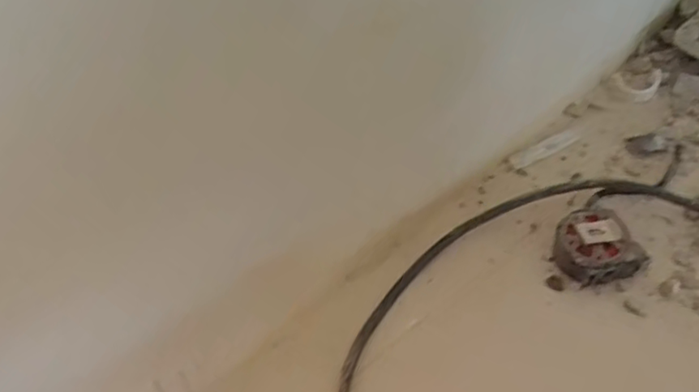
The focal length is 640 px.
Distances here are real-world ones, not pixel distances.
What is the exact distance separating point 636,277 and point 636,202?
83 mm

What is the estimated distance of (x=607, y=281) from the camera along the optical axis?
548 mm

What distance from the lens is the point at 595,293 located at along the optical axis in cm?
55.1

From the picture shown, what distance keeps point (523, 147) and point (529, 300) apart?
6.68 inches

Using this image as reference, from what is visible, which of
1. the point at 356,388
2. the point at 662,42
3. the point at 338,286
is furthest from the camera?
the point at 662,42

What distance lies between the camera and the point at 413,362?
53.7 centimetres

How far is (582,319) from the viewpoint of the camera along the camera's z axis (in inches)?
21.23

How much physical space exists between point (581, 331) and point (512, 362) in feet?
0.211

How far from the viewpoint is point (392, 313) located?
1.863ft

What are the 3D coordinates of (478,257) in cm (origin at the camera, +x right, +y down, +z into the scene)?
(11.8, 5.6, 58.0)

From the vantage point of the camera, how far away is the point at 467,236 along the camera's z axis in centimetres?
58.8

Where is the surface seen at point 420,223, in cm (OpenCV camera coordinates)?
(6.7, 2.6, 60.2)

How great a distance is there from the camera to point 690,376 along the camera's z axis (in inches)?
20.00

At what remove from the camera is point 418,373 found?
0.530 m

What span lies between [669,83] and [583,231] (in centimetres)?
24.4

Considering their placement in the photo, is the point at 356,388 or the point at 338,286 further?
the point at 338,286

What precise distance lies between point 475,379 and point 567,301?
0.107m

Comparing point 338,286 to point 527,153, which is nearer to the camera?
point 338,286

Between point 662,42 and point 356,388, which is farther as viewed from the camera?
point 662,42

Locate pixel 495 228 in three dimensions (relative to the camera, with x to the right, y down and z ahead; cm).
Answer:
(13.5, 3.1, 59.2)

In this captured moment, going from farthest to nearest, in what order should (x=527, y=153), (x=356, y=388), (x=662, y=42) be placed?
(x=662, y=42) > (x=527, y=153) > (x=356, y=388)

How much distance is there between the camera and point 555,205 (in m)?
0.612

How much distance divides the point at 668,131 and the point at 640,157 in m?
0.045
